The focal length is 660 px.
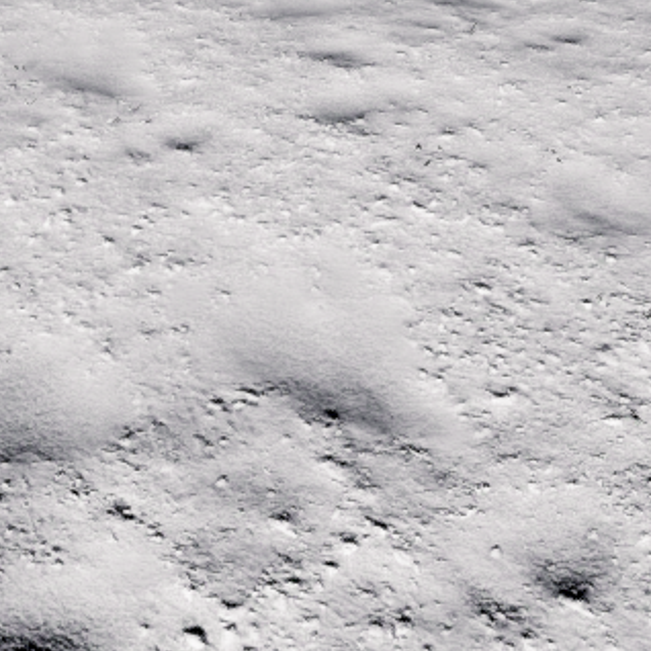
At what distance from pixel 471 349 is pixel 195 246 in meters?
1.91

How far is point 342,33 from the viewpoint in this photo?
7188 mm

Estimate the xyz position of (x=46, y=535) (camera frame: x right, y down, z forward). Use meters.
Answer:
(-1.30, 0.98, 2.78)

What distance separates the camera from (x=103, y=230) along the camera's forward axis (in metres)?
4.54

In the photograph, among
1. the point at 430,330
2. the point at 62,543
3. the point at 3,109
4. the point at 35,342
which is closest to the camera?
the point at 62,543

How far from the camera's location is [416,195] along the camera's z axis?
517 cm

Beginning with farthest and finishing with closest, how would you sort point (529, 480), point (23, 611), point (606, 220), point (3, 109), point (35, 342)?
point (3, 109) → point (606, 220) → point (35, 342) → point (529, 480) → point (23, 611)

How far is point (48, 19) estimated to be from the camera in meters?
7.03

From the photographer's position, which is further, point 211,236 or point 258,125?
point 258,125

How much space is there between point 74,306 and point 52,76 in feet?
10.5

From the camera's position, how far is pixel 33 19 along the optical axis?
23.0 feet

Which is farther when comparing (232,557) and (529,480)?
(529,480)

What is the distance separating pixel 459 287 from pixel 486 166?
1477 mm

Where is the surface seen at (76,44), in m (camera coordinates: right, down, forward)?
(-2.49, -2.73, 6.65)

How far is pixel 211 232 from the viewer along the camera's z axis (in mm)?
4637

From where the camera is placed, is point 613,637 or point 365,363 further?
point 365,363

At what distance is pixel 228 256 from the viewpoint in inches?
176

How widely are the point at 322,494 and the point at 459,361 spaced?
127 centimetres

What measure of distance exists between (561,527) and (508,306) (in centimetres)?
155

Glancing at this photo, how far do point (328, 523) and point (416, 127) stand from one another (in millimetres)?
3840

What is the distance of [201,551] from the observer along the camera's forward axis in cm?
285

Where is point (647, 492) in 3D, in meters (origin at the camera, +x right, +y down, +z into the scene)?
(1.57, 0.86, 3.48)

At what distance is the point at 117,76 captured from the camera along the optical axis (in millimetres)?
6212
